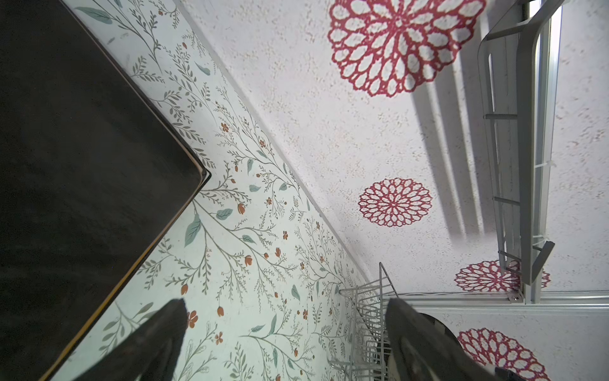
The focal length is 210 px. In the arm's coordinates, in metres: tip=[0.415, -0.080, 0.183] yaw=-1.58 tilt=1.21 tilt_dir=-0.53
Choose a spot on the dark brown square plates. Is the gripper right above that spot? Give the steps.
Dark brown square plates: pixel (82, 165)
Where the gripper would land: (121, 311)
Error right in the picture ≈ -0.069 m
Error up in the picture ≈ 0.088 m
Picture right, in the arm's axes = (cos(yaw), sin(yaw)) = (cos(-1.58), sin(-1.58)) = (-0.009, -1.000)
Picture up, in the arm's axes = (-sin(yaw), cos(yaw)) = (1.000, -0.009)
Move = error right * picture right + error up * picture up = -0.069 * (-0.009, -1.000) + 0.088 * (1.000, -0.009) = (0.089, 0.068) m
Goal = tip + move = (0.415, -0.080) + (0.089, 0.068) = (0.504, -0.012) m
Length of the move = sqrt(0.089^2 + 0.068^2) = 0.112 m
Lined up (within 0.02 m)? 0.112 >= 0.02, so no
